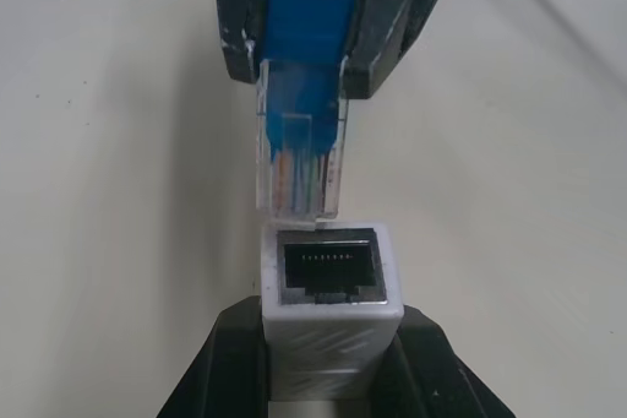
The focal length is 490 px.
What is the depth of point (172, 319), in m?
0.103
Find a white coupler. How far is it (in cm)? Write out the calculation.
Position in the image: (327, 293)
Opposite edges: (262, 313), (402, 307)
Apparent size = sqrt((402 - 262)^2 + (313 - 307)^2) = 140 px
Real size ≈ 2.1 cm
Depth = focal length * real size / apparent size = 490 * 2.1 / 140 = 7.3 cm
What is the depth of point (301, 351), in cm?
7.8
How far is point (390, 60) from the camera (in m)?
0.068
